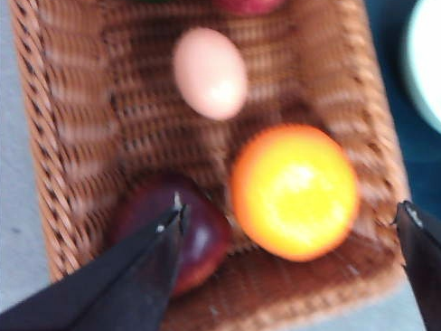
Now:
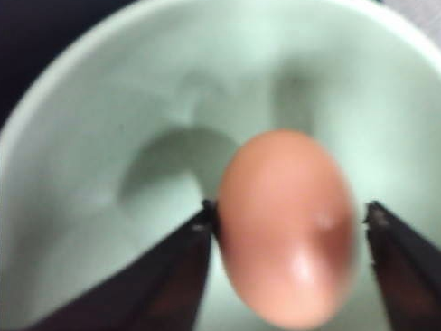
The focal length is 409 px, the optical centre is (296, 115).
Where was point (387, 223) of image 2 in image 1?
on the gripper
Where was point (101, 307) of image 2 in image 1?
on the gripper
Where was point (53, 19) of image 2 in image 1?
out of view
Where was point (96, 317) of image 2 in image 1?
on the gripper
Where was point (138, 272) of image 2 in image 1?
on the gripper
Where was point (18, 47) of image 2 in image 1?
out of view
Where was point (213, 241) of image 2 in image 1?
on the gripper
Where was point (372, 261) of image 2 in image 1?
on the gripper
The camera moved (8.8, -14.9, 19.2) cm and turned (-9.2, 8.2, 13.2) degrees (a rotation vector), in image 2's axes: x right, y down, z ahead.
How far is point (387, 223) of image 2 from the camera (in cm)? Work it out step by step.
Match in image 1: it moves with the camera, so can't triangulate
Depth ≈ 10.8 cm
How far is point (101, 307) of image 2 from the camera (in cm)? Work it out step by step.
Match in image 1: it moves with the camera, so can't triangulate
Depth ≈ 7.3 cm
